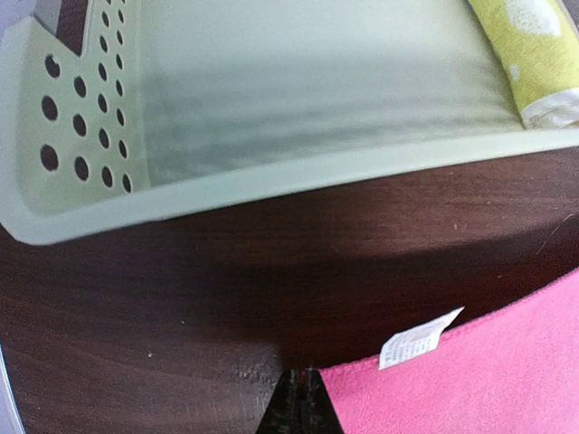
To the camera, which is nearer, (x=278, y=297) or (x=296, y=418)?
(x=296, y=418)

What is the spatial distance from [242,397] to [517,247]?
17.7 cm

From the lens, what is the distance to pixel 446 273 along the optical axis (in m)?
0.145

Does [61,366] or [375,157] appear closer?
[375,157]

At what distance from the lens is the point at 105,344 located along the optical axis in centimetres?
12.5

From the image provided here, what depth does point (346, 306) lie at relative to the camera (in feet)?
0.456

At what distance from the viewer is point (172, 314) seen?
13.0cm

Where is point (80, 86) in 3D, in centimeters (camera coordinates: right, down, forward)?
(-7.8, -5.0, 8.3)

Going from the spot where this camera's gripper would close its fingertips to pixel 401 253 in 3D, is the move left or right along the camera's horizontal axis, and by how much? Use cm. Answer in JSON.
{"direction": "right", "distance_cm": 5.0}

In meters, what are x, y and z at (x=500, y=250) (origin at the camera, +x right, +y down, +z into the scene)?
(0.118, 0.014, 0.150)

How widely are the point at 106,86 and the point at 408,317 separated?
177 mm

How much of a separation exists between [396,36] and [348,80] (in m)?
0.047

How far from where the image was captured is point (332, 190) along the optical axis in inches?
5.52

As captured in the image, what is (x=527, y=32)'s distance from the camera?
109 mm

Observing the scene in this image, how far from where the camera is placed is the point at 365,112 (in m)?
0.141

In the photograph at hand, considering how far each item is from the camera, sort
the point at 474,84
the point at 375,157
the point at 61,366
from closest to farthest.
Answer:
the point at 375,157
the point at 61,366
the point at 474,84

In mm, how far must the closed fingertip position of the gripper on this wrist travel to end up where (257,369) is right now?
48

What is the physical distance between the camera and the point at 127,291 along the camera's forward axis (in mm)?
128

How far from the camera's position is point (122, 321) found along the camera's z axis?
0.127 m

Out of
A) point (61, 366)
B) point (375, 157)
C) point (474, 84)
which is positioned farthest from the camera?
point (474, 84)

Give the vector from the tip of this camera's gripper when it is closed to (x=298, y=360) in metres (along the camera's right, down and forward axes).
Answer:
(0.000, 0.011, 0.043)

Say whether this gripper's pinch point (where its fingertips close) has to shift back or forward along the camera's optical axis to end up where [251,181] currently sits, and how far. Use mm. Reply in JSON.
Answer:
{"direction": "back", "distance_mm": 41}

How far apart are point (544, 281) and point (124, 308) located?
0.816ft

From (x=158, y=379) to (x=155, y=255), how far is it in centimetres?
6.3

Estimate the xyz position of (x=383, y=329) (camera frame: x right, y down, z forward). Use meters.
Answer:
(0.042, 0.051, 0.141)

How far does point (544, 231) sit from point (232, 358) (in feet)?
0.667

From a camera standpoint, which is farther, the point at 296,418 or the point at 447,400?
the point at 447,400
